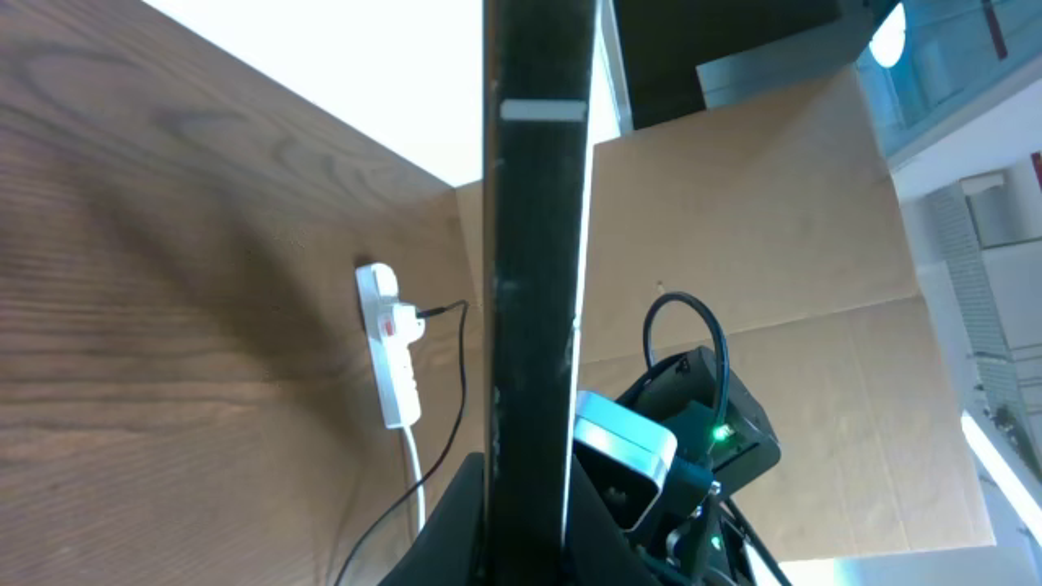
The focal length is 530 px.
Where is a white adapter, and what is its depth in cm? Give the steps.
Pixel: (393, 323)
Edge pixels: (382, 264), (414, 421)
Span in pixels = √((414 - 382)² + (421 - 264)²) = 160 px
True span ≈ 20.5 cm
Distance from the camera = focal length · true span / span in pixels = 530 · 20.5 / 160 = 67.9 cm
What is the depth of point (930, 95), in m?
2.56
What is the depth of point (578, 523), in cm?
6.8
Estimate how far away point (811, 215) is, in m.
0.91
